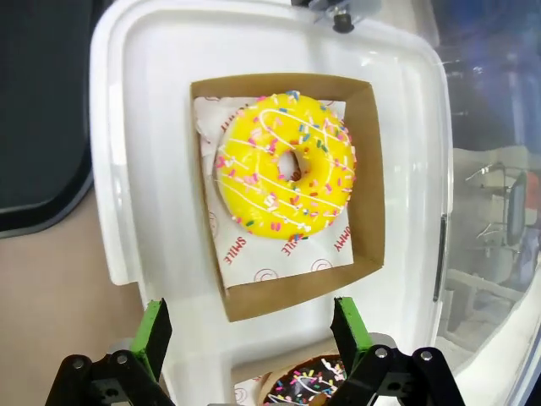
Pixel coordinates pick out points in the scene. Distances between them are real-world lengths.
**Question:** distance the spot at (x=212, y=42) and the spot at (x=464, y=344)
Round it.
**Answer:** roughly 68 cm

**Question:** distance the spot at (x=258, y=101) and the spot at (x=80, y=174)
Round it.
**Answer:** roughly 12 cm

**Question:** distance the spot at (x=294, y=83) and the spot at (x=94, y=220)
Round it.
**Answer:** roughly 15 cm

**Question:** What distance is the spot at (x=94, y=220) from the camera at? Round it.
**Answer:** roughly 17 cm

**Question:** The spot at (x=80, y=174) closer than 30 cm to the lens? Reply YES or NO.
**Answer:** YES

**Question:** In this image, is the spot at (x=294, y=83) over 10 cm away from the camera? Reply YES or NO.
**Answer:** YES

